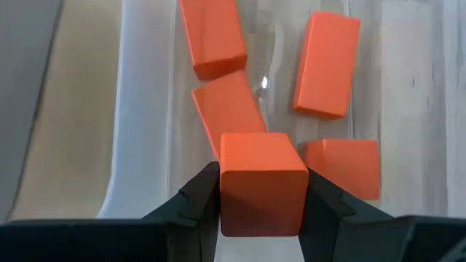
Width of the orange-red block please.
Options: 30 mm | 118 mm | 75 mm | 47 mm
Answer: 30 mm
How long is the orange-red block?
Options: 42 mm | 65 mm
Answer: 42 mm
